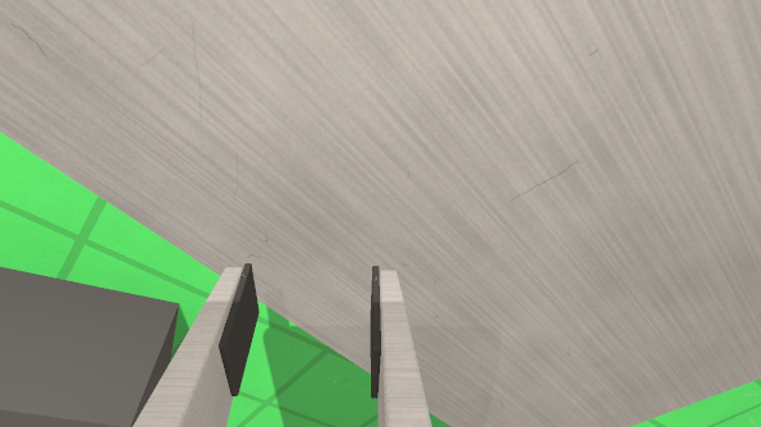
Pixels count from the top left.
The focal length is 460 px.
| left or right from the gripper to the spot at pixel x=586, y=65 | right |
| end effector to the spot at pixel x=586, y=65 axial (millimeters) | 20 |
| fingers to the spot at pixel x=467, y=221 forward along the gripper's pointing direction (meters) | 0.020 |
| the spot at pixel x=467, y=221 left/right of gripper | right |
